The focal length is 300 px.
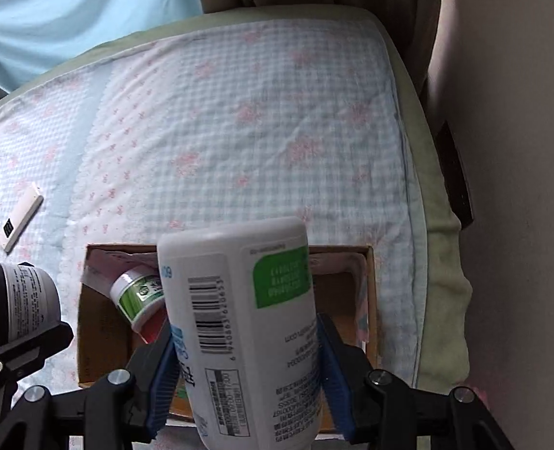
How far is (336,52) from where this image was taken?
1.521 feet

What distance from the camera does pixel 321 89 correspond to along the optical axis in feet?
1.443

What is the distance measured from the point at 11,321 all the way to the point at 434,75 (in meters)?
0.879

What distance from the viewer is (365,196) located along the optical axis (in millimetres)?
377

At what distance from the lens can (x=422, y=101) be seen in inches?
29.20

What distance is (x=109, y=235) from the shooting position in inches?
16.12

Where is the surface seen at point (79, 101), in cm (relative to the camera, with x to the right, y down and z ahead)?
(-44.1, -29.5, 52.5)

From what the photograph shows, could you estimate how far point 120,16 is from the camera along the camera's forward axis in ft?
2.306

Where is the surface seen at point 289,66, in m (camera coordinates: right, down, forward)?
(0.026, -0.274, 0.461)

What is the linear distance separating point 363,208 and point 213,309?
32.7 centimetres

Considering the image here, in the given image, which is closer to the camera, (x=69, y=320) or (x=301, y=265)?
(x=301, y=265)

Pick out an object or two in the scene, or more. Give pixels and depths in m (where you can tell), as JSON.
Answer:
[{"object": "wall", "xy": [537, 157]}, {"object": "black jar", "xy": [18, 301], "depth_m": 0.101}, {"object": "green label", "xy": [137, 296], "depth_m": 0.301}]

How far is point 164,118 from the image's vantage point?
46.4cm

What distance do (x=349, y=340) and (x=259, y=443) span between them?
26.4 centimetres

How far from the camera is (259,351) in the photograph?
7.5 cm

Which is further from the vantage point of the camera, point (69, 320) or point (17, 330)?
point (69, 320)

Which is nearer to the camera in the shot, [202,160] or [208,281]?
[208,281]

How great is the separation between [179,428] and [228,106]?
0.481m
